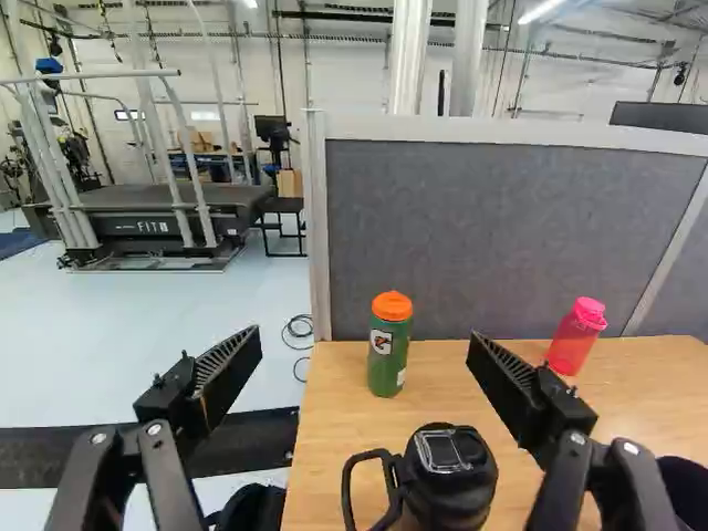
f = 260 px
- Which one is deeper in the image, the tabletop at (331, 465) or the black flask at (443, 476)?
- the tabletop
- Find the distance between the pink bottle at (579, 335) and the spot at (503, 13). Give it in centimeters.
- 638.2 cm
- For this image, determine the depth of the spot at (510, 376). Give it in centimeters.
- 13.2 cm
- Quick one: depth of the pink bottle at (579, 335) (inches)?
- 20.7 in
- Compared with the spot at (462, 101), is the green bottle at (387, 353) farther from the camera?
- nope
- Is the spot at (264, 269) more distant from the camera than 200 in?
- nope
